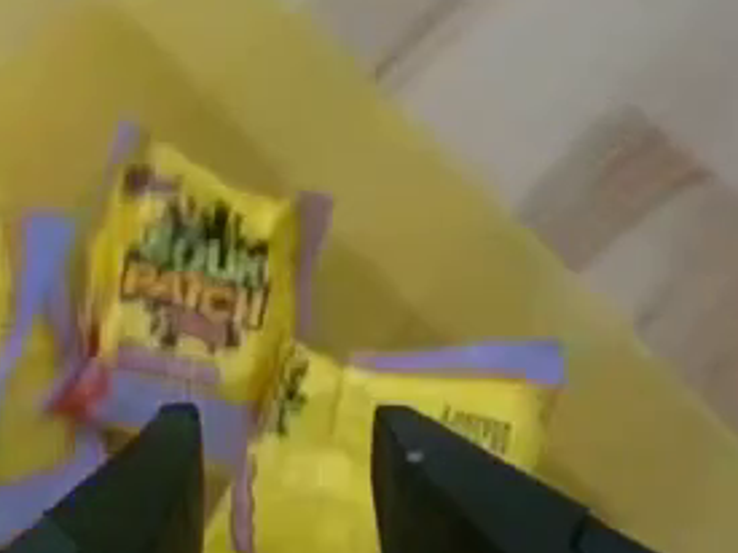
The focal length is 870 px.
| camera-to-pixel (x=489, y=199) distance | 254 millimeters |
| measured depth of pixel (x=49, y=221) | 206 millimeters |
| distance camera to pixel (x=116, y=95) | 245 millimeters |
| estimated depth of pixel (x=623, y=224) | 258 millimeters |
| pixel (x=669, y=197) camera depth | 262 millimeters |
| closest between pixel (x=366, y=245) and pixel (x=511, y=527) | Pixel (x=511, y=527) |
